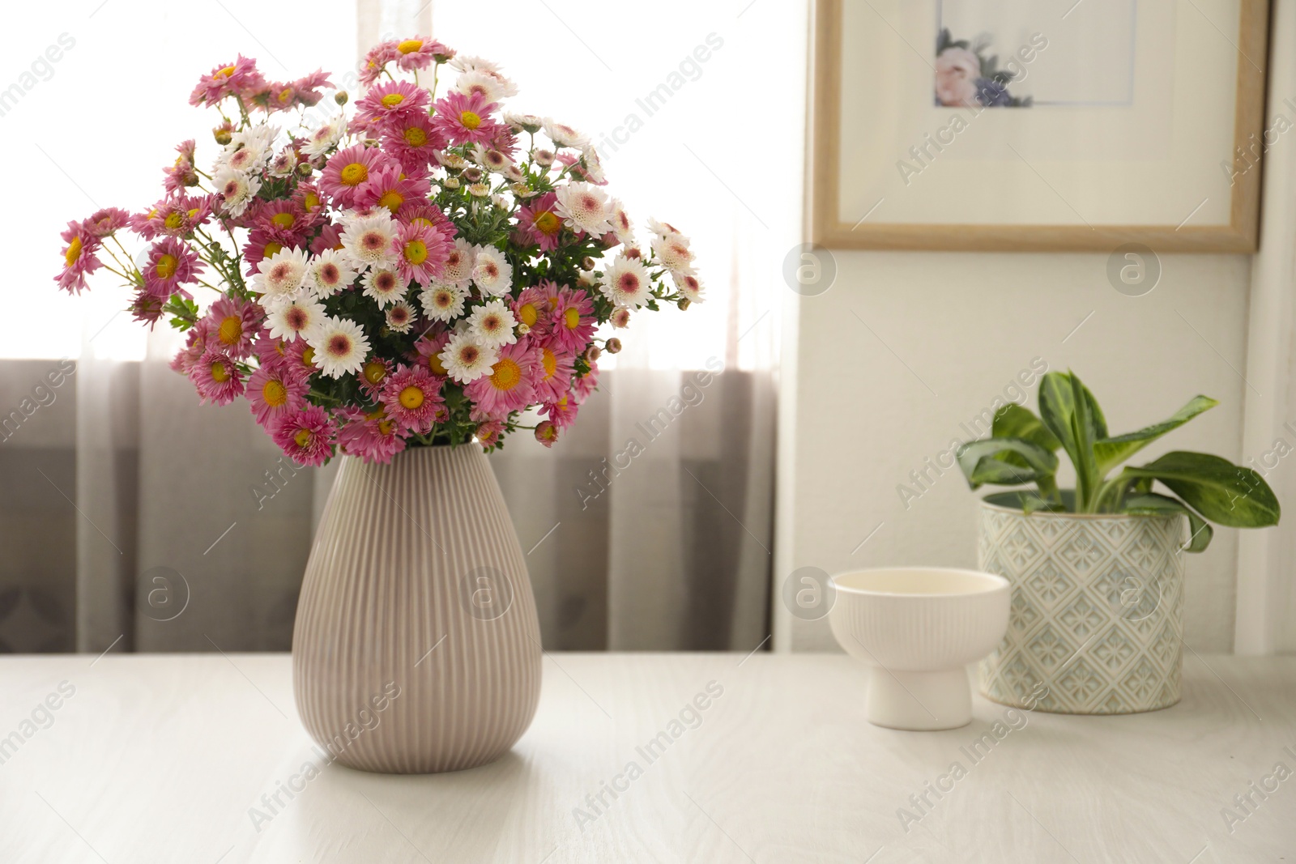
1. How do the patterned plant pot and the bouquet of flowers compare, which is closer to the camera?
the bouquet of flowers
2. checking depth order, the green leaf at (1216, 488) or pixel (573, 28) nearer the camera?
the green leaf at (1216, 488)
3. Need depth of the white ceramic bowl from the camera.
around 105 centimeters
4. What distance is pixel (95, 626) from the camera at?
around 148 centimeters
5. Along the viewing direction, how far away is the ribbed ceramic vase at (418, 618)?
around 97 centimeters
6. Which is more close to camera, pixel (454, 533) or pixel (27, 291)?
pixel (454, 533)
